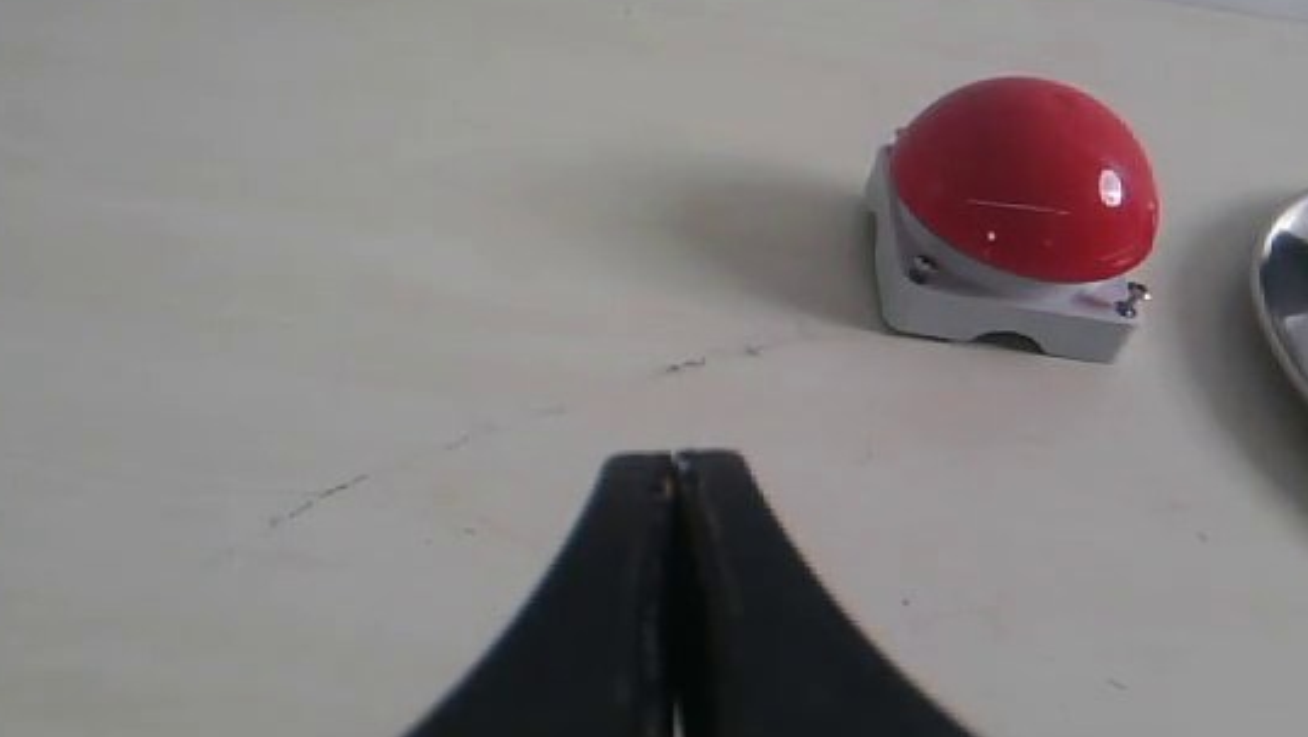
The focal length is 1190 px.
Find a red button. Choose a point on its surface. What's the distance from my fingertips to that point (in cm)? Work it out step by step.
Where the fingertips would meet: pixel (678, 539), depth ≈ 12.0 cm
Red button: pixel (1019, 171), depth ≈ 37.2 cm
Ahead = object depth − fingertip depth = 37.2 − 12.0 = 25.2 cm
Right of the fingertips ≈ 11.0 cm
Down from the fingertips ≈ -4.7 cm
Distance = √(ahead² + right² + down²) = √(25.2² + 11.0² + (-4.7)²) = 27.9 cm
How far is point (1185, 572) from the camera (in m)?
0.334
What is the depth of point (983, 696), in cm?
29.6
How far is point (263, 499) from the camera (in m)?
0.322
